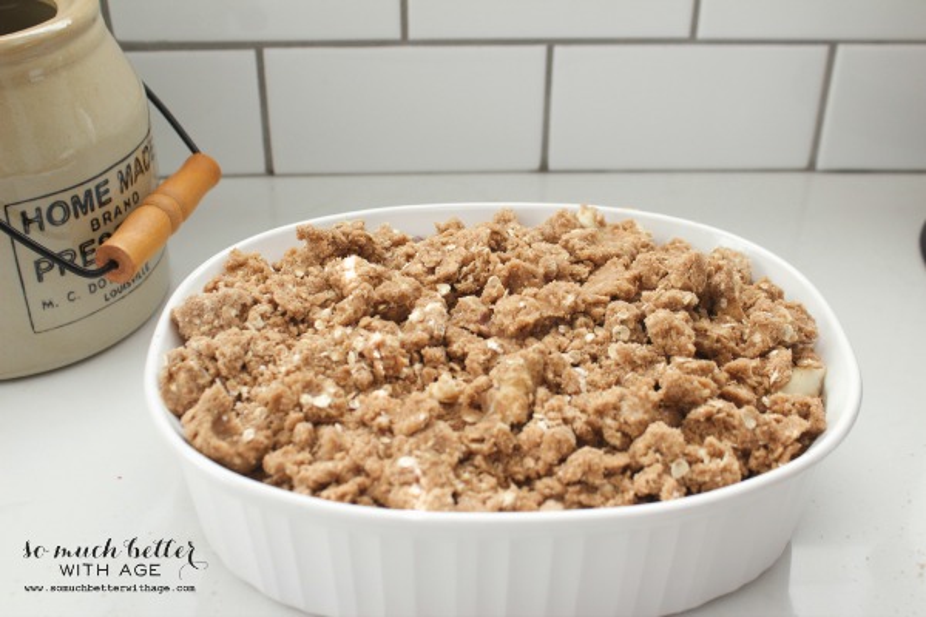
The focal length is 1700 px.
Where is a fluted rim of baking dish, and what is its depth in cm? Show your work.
Pixel: (520, 517)
Endpoints: (144, 387), (860, 381)
Span in pixels = √((860 − 144)² + (387 − 381)²) = 716 px
Actual span ≈ 28.4 cm
Depth = focal length × actual span / span in pixels = 1700 × 28.4 / 716 = 67.4 cm
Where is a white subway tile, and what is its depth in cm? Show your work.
Pixel: (405, 108)
Endpoints: (269, 108), (540, 105)
Span in pixels = √((540 − 269)² + (108 − 105)²) = 271 px
Actual span ≈ 15.2 cm
Depth = focal length × actual span / span in pixels = 1700 × 15.2 / 271 = 95.4 cm
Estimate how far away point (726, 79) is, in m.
0.943
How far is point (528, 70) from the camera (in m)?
0.935
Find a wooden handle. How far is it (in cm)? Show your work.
Pixel: (158, 218)
Endpoints: (107, 276), (213, 159)
Span in pixels = √((213 − 107)² + (276 − 159)²) = 158 px
Actual span ≈ 7.4 cm
Depth = focal length × actual span / span in pixels = 1700 × 7.4 / 158 = 79.6 cm
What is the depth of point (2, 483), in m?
0.760
